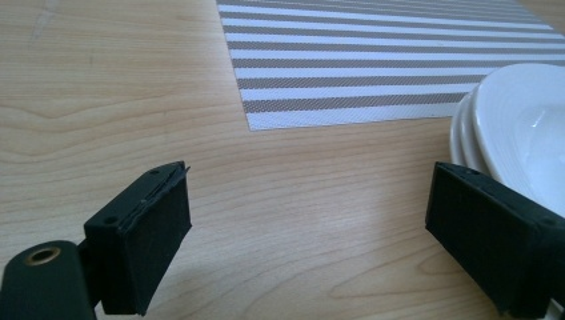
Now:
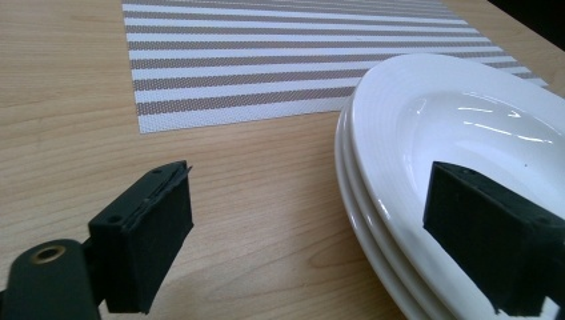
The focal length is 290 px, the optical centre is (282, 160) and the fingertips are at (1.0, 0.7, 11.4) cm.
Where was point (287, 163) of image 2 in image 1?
[387, 168]
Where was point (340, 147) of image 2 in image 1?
[459, 151]
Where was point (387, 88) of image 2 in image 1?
[504, 97]
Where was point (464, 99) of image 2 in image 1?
out of view
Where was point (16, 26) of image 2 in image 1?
[134, 25]
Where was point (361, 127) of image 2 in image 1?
[486, 131]
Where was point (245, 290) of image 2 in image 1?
[363, 289]
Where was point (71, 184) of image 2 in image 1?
[197, 175]
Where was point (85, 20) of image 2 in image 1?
[189, 20]
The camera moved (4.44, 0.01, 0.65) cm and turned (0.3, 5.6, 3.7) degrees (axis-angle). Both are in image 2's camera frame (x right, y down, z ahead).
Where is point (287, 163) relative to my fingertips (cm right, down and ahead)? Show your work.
Same point in image 1: (387, 168)
Lens distortion: small
Without the rotation = (387, 168) rotated by (-0.3, -5.6, -3.7) degrees = (356, 164)
Parallax in x = 356 − 287 = 69 px
Pixels from centre = 356 − 282 = 74 px
Depth = (focal length × move right − pixels from centre × move ahead) ÷ parallax = (290 × 4.44 − 74 × 0.65) ÷ 69 = (1287.6 − 48.1) ÷ 69 = 1239.5 ÷ 69 = 18.0 cm
Right of the camera = (x − centre x) × depth ÷ focal length = (287 − 282) × 18.0 ÷ 290 = 0.3 cm
Down from the camera = (y − centre y) × depth ÷ focal length = (163 − 160) × 18.0 ÷ 290 = 0.2 cm
Offset = (right, down, depth) − fingertips = (0.3, 0.2, 18.0) − (1.0, 0.7, 11.4) = (-0.7, -0.5, 6.6) cm
Between the fingers? no
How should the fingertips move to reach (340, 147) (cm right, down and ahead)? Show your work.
Same point in image 1: (459, 151)
Lens distortion: small
Without the rotation = (459, 151) rotated by (-0.3, -5.6, -3.7) degrees = (421, 143)
Parallax in x = 421 − 340 = 81 px
Pixels from centre = 421 − 282 = 139 px
Depth = (focal length × move right − pixels from centre × move ahead) ÷ parallax = (290 × 4.44 − 139 × 0.65) ÷ 81 = (1287.6 − 90.35) ÷ 81 = 1197.25 ÷ 81 = 14.8 cm
Right of the camera = (x − centre x) × depth ÷ focal length = (340 − 282) × 14.8 ÷ 290 = 3.0 cm
Down from the camera = (y − centre y) × depth ÷ focal length = (147 − 160) × 14.8 ÷ 290 = -0.7 cm
Offset = (right, down, depth) − fingertips = (3.0, -0.7, 14.8) − (1.0, 0.7, 11.4) = (2.0, -1.4, 3.4) cm
Between the fingers? no
